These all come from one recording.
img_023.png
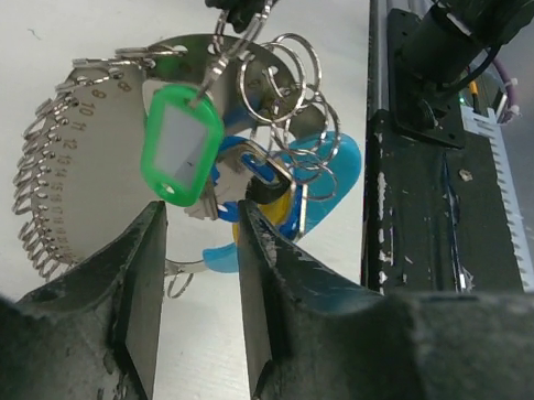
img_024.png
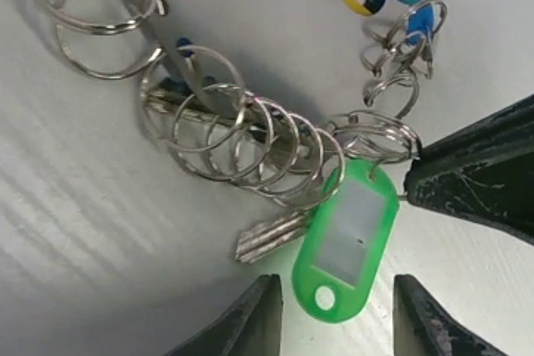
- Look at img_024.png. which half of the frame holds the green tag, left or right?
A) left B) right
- B
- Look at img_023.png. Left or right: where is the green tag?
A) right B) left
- B
